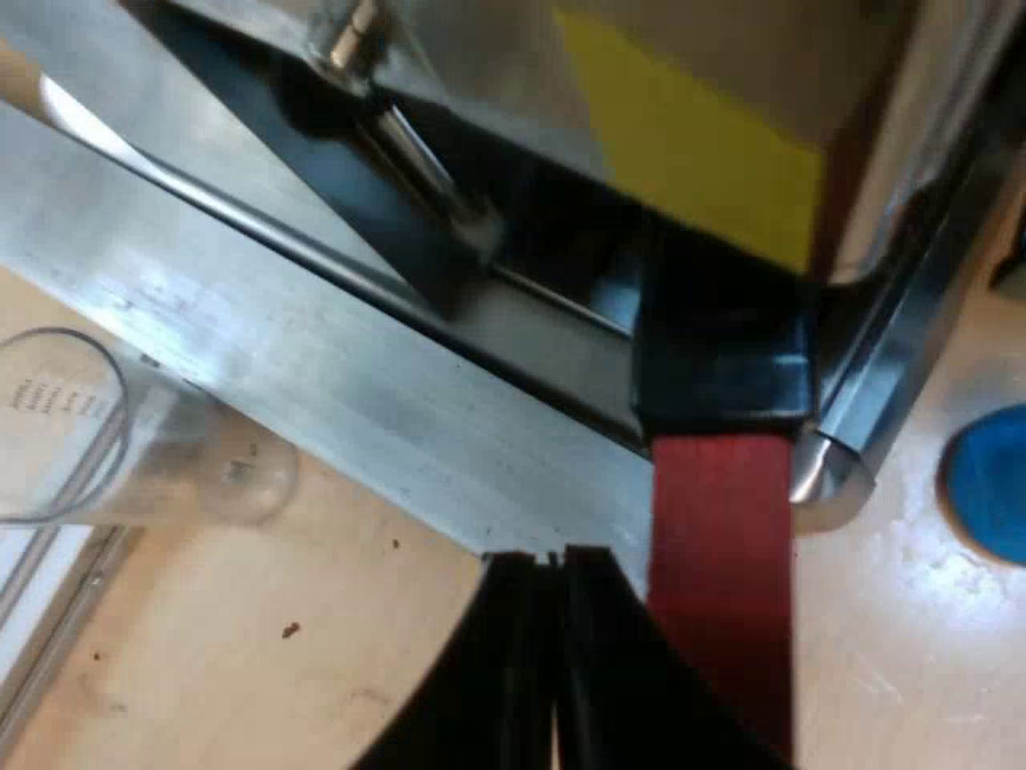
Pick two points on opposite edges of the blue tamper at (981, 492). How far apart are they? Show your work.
True size ≈ 4.1 cm
Edges: (981, 417), (981, 549)
Apparent size = 549 - 417 = 132 px
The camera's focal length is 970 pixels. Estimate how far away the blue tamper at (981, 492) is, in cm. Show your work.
Depth = focal length · true size / apparent size = 970 · 4.1 / 132 = 30.1 cm
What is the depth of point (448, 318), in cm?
29.8
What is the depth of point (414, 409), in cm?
29.8
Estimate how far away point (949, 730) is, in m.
0.30
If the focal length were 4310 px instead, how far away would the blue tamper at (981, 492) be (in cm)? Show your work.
Depth = focal length · true size / apparent size = 4310 · 4.1 / 132 = 133.9 cm
